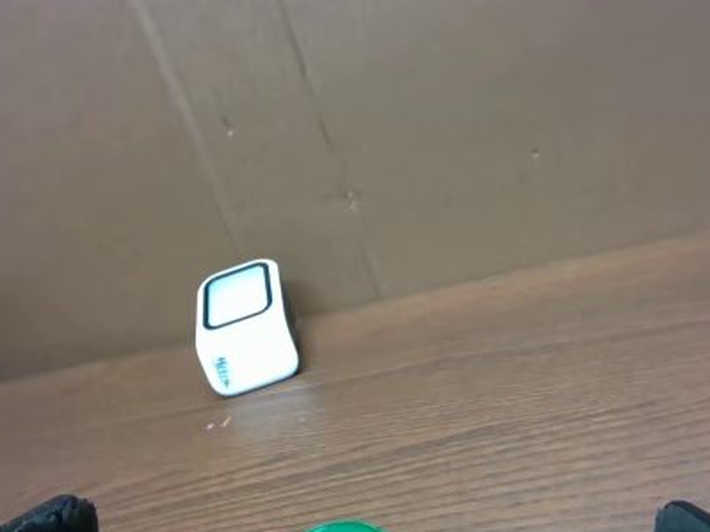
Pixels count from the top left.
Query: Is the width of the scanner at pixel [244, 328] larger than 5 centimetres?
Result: Yes.
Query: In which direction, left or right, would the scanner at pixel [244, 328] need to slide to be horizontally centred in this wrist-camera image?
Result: right
